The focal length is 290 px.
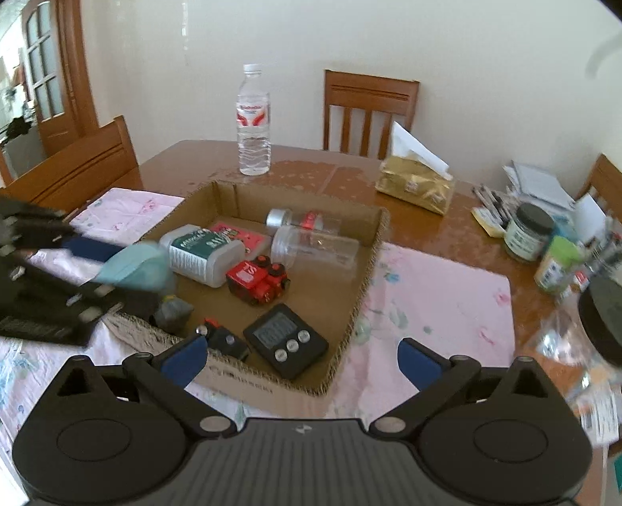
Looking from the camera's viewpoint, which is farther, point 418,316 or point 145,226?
point 145,226

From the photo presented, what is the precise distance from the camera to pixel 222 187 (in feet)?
1.319

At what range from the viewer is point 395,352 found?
27.8 cm

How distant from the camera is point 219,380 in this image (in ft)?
0.691

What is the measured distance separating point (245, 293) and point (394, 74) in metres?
1.121

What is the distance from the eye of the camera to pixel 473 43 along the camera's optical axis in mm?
801

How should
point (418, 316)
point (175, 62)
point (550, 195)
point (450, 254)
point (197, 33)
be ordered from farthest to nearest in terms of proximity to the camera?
1. point (175, 62)
2. point (197, 33)
3. point (550, 195)
4. point (450, 254)
5. point (418, 316)

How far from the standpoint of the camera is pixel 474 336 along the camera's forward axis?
0.289 metres

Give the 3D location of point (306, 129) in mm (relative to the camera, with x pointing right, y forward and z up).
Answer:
(-18, 1281, 569)

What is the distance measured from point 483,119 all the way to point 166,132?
1.651 meters

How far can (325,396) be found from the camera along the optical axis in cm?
16.9

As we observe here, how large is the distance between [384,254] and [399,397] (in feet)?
0.655

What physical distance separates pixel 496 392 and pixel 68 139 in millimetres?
2394

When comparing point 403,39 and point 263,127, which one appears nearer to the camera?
point 263,127

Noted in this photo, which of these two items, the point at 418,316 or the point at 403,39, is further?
the point at 403,39

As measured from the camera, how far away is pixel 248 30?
3.382ft

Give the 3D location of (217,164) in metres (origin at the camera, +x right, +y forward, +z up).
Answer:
(-0.203, 0.610, 0.197)

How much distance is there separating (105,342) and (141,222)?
23.4 centimetres

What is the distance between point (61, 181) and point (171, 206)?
0.341 metres

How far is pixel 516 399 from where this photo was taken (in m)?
0.055

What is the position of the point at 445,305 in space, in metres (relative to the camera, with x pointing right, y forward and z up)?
(0.161, 0.325, -0.060)

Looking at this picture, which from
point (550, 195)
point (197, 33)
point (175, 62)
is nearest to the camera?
point (550, 195)

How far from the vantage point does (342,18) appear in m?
0.910
